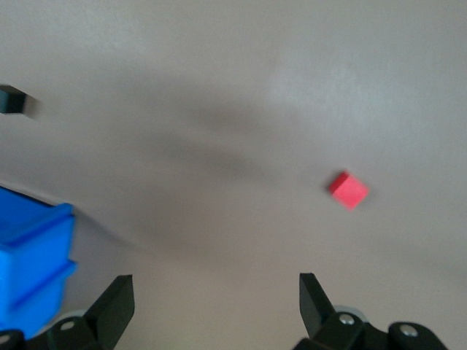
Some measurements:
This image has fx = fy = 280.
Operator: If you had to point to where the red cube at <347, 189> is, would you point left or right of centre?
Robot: Right.
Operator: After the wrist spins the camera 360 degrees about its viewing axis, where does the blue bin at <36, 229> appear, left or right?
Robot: Left.
